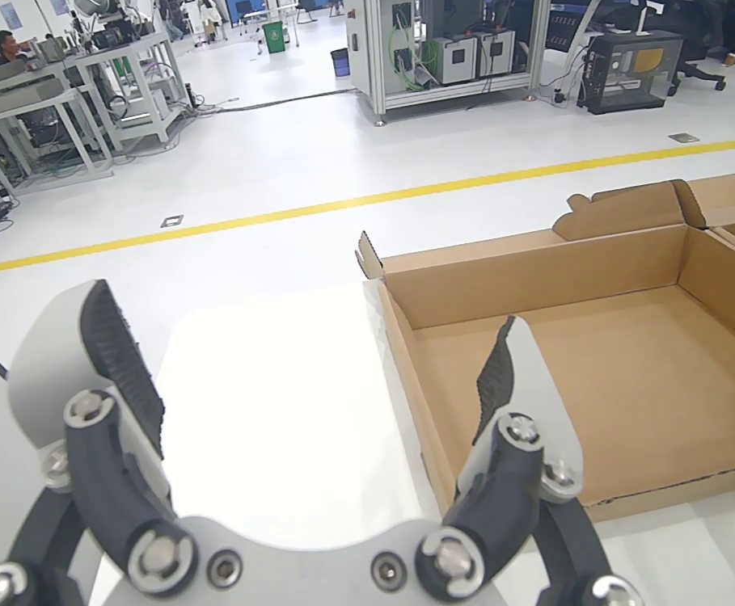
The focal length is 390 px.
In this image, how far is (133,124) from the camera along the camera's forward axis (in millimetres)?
3057

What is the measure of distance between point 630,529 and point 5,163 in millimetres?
4626

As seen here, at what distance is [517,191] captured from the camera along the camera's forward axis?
200.5 centimetres

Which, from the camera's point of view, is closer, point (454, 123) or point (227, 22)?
point (454, 123)

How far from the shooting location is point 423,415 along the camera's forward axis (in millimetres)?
265

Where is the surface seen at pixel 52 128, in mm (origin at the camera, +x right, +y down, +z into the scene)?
(-2761, -1550, 2943)

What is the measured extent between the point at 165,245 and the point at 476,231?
155.9 centimetres

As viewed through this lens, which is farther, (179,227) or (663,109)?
(663,109)

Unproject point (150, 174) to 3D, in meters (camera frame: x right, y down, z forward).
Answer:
(-1.646, -0.993, 2.725)

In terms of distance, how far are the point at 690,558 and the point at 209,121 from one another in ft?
13.645

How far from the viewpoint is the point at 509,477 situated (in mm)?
80

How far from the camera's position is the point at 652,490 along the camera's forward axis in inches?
9.47

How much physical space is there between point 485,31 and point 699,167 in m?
1.681

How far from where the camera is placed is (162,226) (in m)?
2.090

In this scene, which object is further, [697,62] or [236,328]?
[697,62]

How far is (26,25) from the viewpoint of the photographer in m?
3.369

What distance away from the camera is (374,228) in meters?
1.875

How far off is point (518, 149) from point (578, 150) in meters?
0.308

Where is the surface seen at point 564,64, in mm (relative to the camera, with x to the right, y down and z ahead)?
(1369, -1658, 2804)

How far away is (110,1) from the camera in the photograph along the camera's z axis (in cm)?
271.4

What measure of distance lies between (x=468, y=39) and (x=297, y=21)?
4380 mm

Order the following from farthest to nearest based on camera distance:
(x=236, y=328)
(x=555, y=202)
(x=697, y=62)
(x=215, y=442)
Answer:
1. (x=697, y=62)
2. (x=555, y=202)
3. (x=236, y=328)
4. (x=215, y=442)

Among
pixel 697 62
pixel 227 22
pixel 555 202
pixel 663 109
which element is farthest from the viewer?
pixel 227 22
